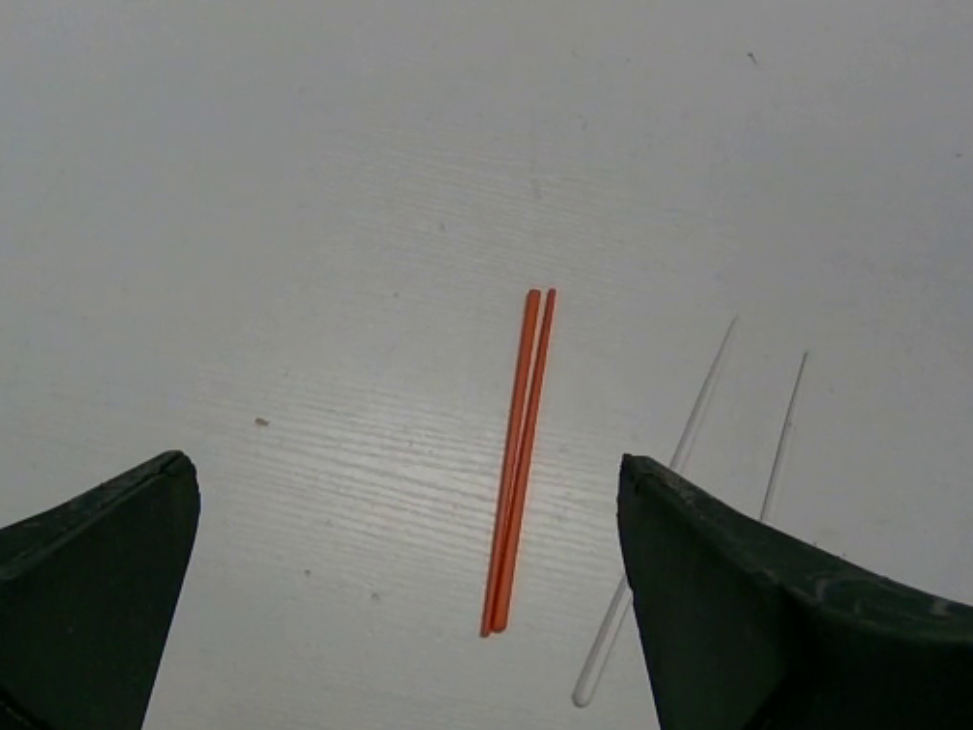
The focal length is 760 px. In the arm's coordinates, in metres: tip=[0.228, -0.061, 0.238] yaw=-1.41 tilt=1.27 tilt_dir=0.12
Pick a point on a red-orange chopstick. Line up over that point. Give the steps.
Red-orange chopstick: at (533, 296)
Going straight down, the gripper lands at: (357, 602)
Error right in the image ≈ 0.091 m
Error up in the image ≈ 0.168 m
Image right, in the arm's axes = (cos(yaw), sin(yaw)) = (cos(-1.41), sin(-1.41)) = (0.160, -0.987)
Image up, in the arm's axes = (-sin(yaw), cos(yaw)) = (0.987, 0.160)
Move = error right × image right + error up × image up = 0.091 × (0.160, -0.987) + 0.168 × (0.987, 0.160) = (0.180, -0.063) m
Target = tip + move = (0.228, -0.061) + (0.180, -0.063) = (0.408, -0.124) m
Length of the move = √(0.180² + (-0.063)²) = 0.191 m
Lined up before moving (within 0.02 m)? 0.191 ≥ 0.02, so no
